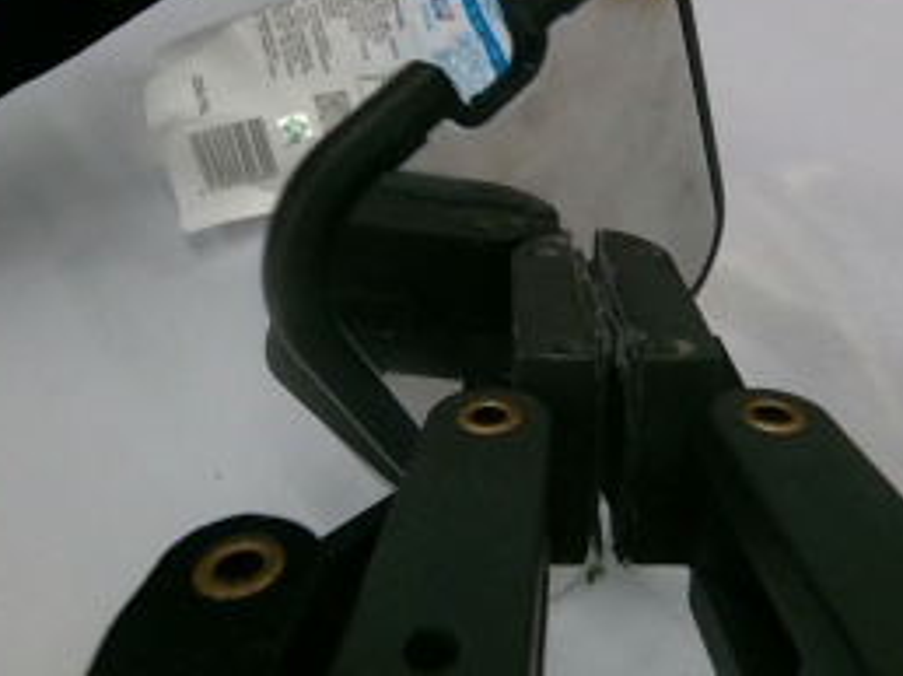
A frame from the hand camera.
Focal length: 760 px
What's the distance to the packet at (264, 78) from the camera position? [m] 0.331
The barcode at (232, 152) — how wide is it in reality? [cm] 2.9
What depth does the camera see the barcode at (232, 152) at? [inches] 12.7
